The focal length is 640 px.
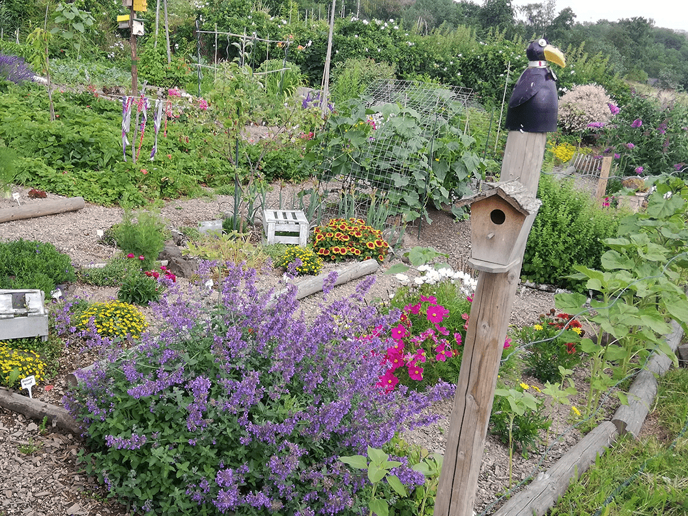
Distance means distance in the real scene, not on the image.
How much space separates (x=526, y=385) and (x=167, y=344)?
2.09 m

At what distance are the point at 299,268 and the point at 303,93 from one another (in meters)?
9.67

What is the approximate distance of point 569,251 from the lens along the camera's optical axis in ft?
20.4

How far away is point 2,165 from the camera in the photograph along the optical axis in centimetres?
620

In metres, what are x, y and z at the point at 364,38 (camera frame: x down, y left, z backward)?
(-5.55, -0.49, -16.40)

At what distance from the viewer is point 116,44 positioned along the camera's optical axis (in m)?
14.5

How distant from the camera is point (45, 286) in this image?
4.26 metres

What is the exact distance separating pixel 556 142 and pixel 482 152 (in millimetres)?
4137

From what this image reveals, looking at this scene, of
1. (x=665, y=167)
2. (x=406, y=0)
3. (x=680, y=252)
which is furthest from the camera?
(x=406, y=0)

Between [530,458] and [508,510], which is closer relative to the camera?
[508,510]

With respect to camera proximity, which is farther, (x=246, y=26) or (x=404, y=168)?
(x=246, y=26)

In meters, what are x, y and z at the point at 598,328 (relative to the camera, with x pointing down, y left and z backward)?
(0.53, -1.91, -5.09)

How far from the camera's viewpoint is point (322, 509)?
99.4 inches

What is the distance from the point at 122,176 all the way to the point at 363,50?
10542 millimetres

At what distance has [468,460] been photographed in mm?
2316

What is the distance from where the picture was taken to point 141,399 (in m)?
2.78

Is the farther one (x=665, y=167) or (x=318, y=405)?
(x=665, y=167)

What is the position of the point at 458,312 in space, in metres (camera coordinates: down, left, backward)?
(0.35, -0.74, -4.27)

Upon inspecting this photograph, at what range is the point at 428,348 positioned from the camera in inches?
158

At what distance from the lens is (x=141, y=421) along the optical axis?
2.77 m

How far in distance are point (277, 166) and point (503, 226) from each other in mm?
6868

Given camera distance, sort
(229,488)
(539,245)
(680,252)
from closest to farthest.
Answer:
(229,488)
(680,252)
(539,245)

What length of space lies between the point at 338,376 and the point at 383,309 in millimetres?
1457
